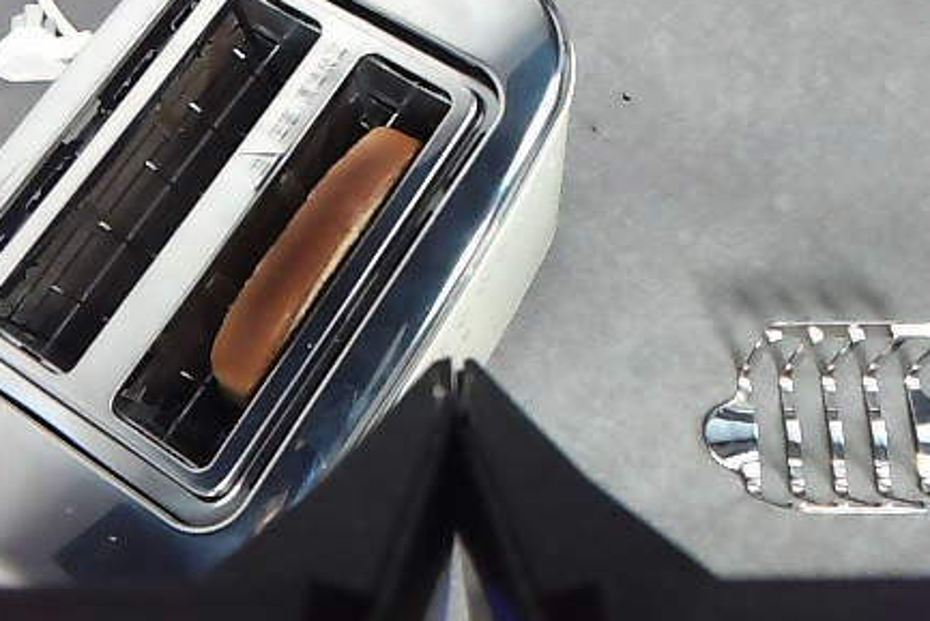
**Question:** Can you tell how far the toaster at 44,417 is from the camera?
**Answer:** 295 mm.

**Question:** What would you say the width of the bread at 355,188 is?
**Answer:** 19 mm.

**Question:** What is the real-world size of the bread at 355,188 at its longest?
**Answer:** 95 mm.

